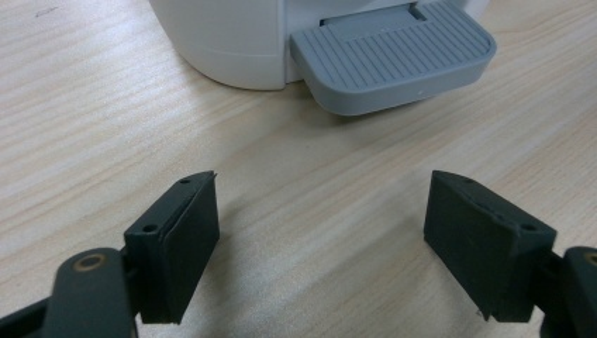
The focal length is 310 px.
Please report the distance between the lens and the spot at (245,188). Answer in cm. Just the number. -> 11.8
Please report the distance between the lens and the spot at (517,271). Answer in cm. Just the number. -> 6.3
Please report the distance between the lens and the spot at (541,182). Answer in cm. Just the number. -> 12.1
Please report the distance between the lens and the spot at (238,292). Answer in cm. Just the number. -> 9.9
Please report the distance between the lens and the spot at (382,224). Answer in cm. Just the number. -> 11.2
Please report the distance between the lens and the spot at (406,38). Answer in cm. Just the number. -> 11.1
